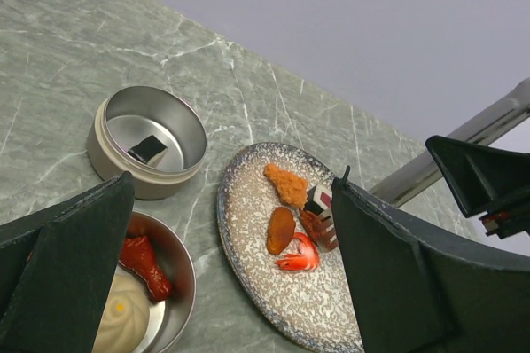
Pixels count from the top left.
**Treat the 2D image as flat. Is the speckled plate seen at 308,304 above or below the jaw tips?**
below

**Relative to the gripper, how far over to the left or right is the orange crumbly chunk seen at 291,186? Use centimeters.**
right by 6.3 cm

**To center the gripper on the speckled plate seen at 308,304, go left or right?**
right

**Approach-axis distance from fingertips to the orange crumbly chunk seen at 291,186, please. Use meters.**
~0.161 m

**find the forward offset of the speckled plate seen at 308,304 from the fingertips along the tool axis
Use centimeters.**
~2.4 cm

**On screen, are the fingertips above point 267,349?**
yes

